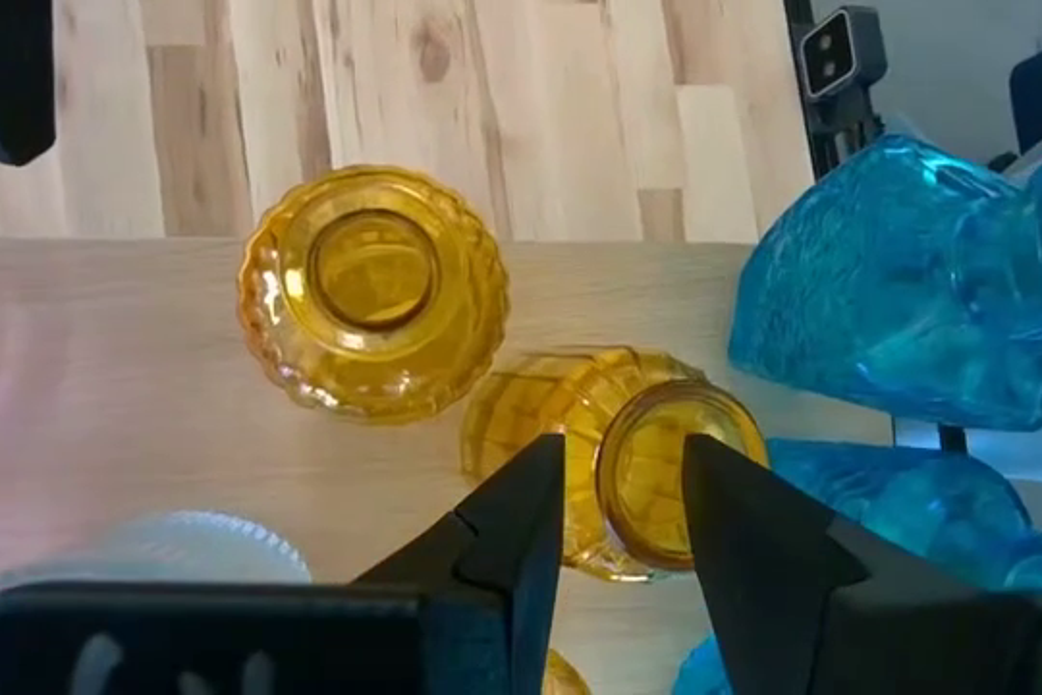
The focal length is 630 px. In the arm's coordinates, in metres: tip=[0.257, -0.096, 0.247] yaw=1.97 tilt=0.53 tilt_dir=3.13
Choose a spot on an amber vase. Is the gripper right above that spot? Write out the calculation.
Amber vase: pixel (591, 417)
Spot straight below the gripper: (629, 461)
Gap right in the image ≈ -0.005 m
Gap up in the image ≈ 0.008 m
Image right, in the arm's axes = (cos(yaw), sin(yaw)) = (cos(1.97), sin(1.97)) = (-0.389, 0.921)
Image up, in the arm's axes = (-sin(yaw), cos(yaw)) = (-0.921, -0.389)
Move = gap right · image right + gap up · image up = -0.005 · (-0.389, 0.921) + 0.008 · (-0.921, -0.389) = (-0.005, -0.008) m
New position = tip + move = (0.257, -0.096) + (-0.005, -0.008) = (0.252, -0.104) m
Length of the move = √((-0.005)² + (-0.008)²) = 0.009 m
Lined up (within 0.02 m)? 0.009 < 0.02, so yes
